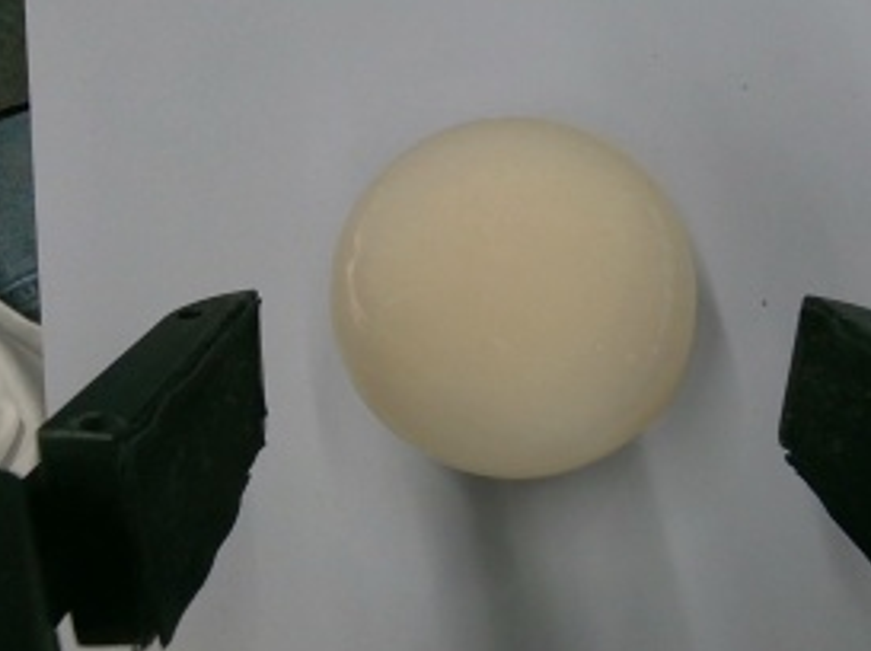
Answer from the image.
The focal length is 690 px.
Q1. Please say which way the white table cover @ (x=815, y=87) must be moved horizontally for it to be centred in this photo.
A1. left

Q2. Which way, left or right, should the white table cover @ (x=815, y=87) be dragged across the image to reach the soap bar @ (x=515, y=291)?
A2. left

Q3. With respect to the picture, does the soap bar @ (x=515, y=291) head down or up to reach the white table cover @ (x=815, y=87)?
A3. up

Q4. Looking at the gripper camera image, is the soap bar @ (x=515, y=291) wider than 11 cm? Reply YES or NO.
A4. NO.

